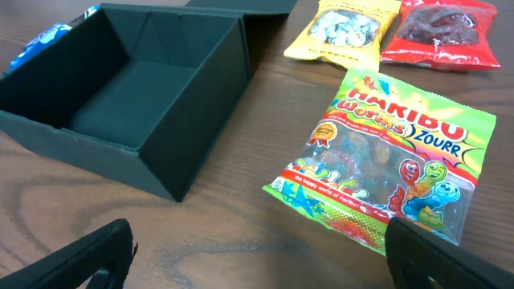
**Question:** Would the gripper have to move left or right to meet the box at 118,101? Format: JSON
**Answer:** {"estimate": "left"}

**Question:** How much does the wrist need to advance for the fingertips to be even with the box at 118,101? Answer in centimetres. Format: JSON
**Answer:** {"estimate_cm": 25.2}

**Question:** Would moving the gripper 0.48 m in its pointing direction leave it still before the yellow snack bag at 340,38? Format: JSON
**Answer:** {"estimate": false}

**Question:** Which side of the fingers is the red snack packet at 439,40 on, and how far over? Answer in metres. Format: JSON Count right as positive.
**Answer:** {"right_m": 0.203}

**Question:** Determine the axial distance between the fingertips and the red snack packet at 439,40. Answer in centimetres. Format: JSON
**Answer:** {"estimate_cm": 23.5}

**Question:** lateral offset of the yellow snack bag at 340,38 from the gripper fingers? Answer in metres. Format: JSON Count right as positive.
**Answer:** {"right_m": 0.101}

